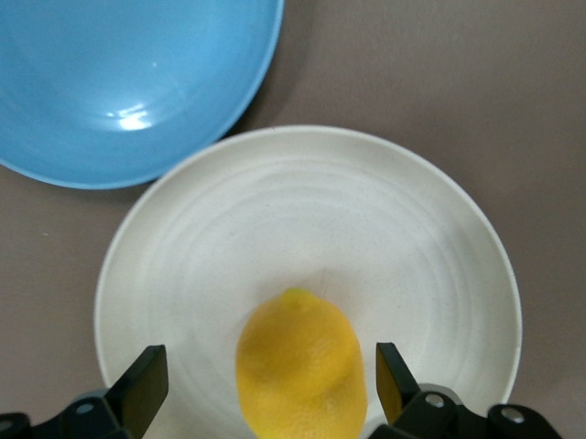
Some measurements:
Depth comparison of point x=511, y=261 and the lemon at x=302, y=374: the farther is point x=511, y=261.
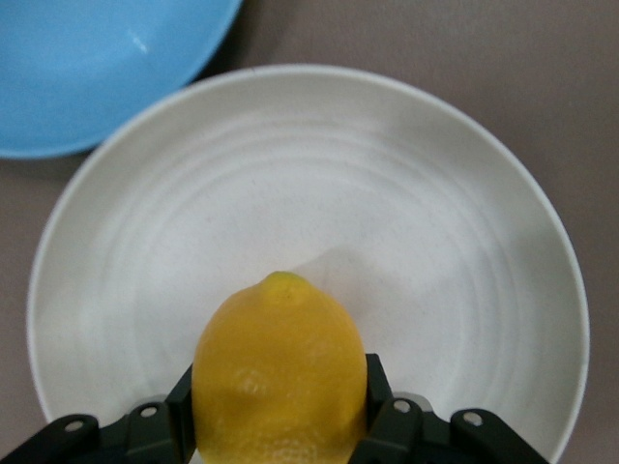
Depth comparison of point x=338, y=35 and the lemon at x=280, y=372: the farther is point x=338, y=35.
